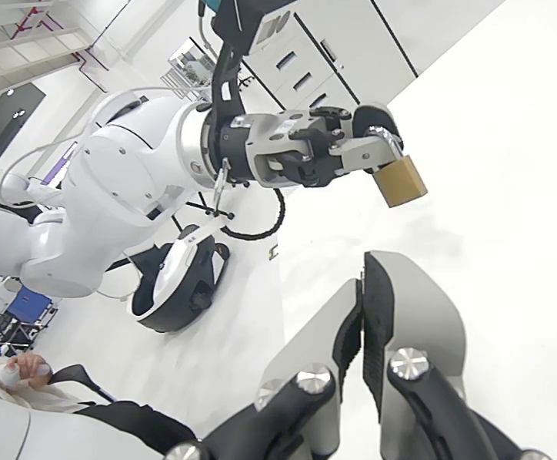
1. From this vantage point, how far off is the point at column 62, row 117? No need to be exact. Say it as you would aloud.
Twenty feet
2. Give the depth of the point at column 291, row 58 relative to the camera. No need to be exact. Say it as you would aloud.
Seven feet
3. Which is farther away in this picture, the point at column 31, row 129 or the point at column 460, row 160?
The point at column 31, row 129
